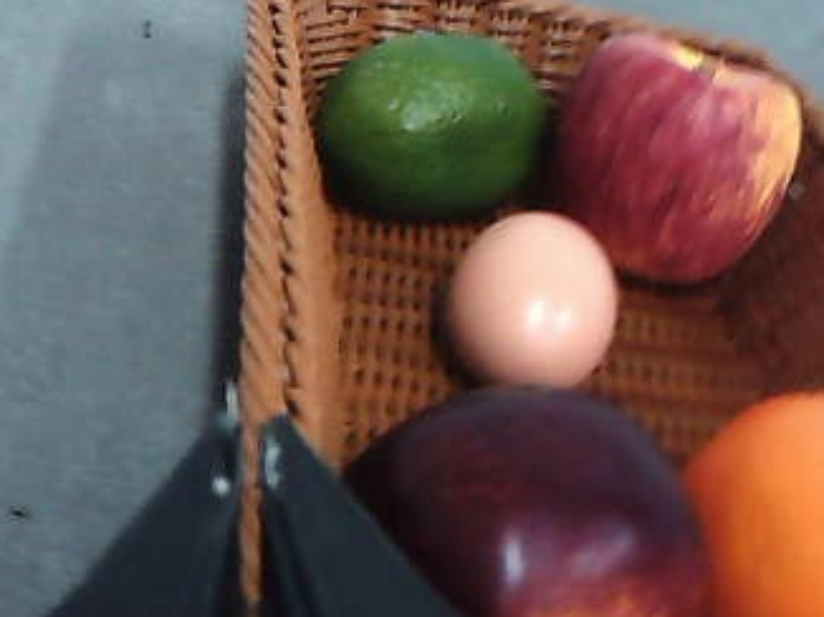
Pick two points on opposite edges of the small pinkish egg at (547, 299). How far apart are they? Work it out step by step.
Actual span: about 4.4 cm
Endpoints: (446, 299), (618, 299)
Apparent span = 618 - 446 = 172 px
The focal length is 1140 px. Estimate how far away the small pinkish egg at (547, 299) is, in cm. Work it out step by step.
Distance from the camera = focal length * actual span / apparent span = 1140 * 4.4 / 172 = 29.2 cm
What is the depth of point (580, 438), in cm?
20.9
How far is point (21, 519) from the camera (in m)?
0.255
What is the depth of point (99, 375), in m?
0.297
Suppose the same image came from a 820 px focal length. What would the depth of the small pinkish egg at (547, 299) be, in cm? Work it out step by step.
Distance from the camera = focal length * actual span / apparent span = 820 * 4.4 / 172 = 21.0 cm
